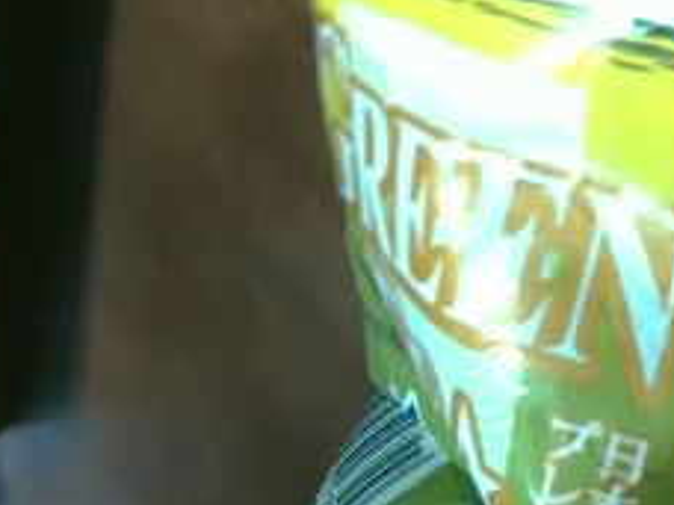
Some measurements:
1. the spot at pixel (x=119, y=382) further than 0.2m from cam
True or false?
true
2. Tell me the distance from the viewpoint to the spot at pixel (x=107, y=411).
0.377m
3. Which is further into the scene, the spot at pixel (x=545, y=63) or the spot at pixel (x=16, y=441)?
the spot at pixel (x=16, y=441)
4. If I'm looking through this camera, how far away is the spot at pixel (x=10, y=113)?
0.348m
